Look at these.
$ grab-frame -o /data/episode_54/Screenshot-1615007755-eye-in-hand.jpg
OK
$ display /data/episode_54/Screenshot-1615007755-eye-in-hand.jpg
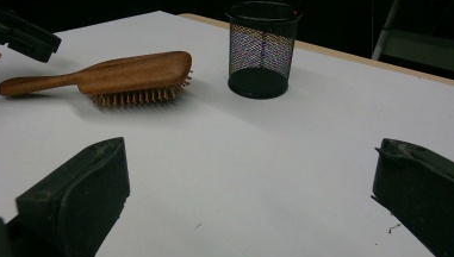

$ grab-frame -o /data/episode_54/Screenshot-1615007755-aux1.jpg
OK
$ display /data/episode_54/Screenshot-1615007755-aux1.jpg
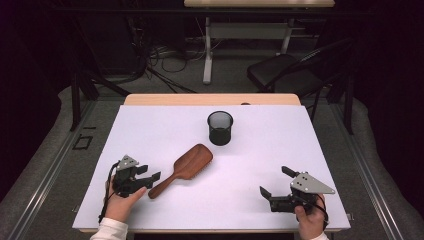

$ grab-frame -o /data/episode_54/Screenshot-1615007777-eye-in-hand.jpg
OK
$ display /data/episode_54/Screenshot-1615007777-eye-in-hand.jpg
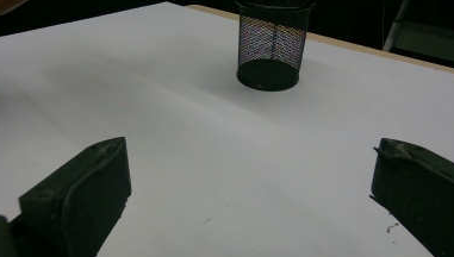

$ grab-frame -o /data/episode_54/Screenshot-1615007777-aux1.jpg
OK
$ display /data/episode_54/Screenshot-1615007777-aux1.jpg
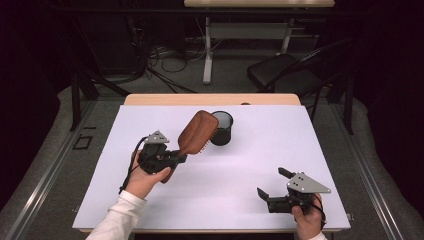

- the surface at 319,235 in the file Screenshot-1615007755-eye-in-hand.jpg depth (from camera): 18 cm
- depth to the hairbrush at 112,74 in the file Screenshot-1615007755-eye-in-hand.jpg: 29 cm
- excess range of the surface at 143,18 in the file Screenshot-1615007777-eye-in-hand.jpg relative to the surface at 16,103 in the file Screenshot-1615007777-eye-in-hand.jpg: 26 cm
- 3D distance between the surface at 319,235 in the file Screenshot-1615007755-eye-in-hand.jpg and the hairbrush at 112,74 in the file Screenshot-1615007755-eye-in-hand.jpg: 26 cm
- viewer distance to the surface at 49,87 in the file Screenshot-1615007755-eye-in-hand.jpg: 31 cm
